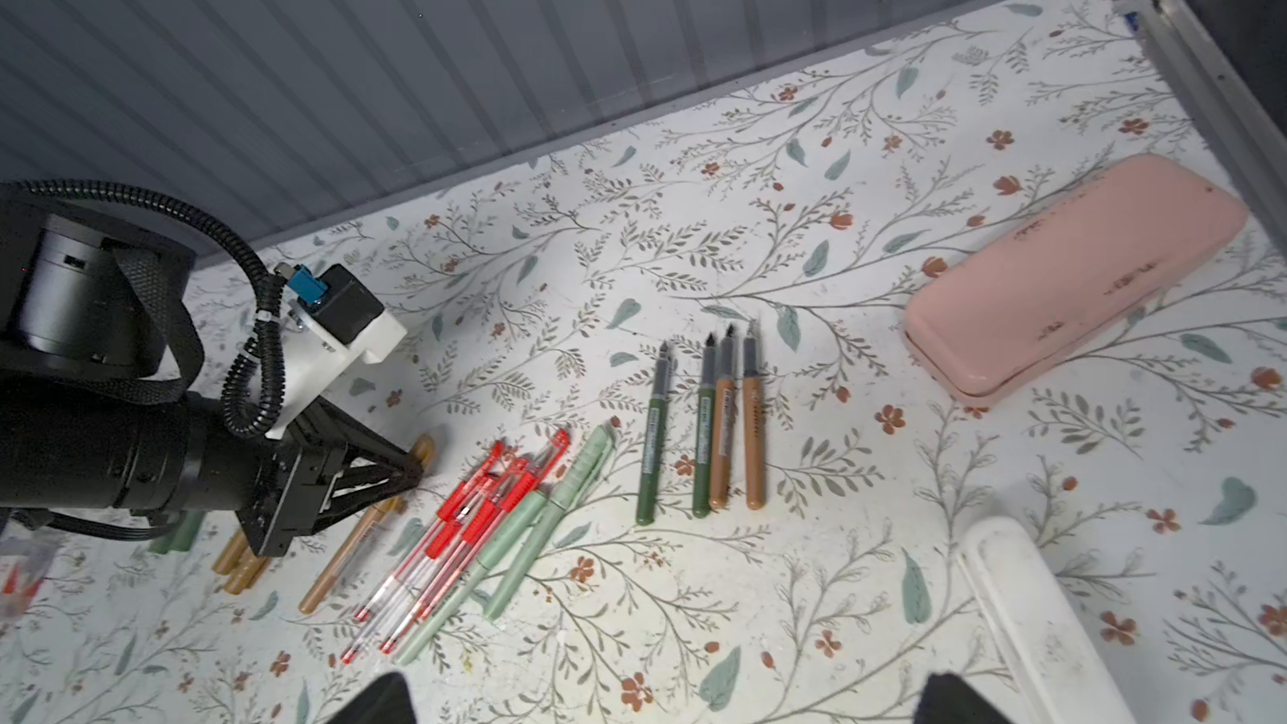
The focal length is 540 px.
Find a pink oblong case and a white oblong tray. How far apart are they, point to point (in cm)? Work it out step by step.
Pink oblong case: at (1077, 280), depth ≈ 28.6 cm
White oblong tray: at (1051, 652), depth ≈ 21.9 cm
Difference across the image ≈ 16.7 cm
Depth difference = 28.6 − 21.9 = 6.7 cm
Total distance = √(difference across the image² + depth difference²) = √(16.7² + 6.7²) = 18.0 cm
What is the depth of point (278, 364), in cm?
28.2
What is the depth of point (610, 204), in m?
0.474
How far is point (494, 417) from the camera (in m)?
0.416
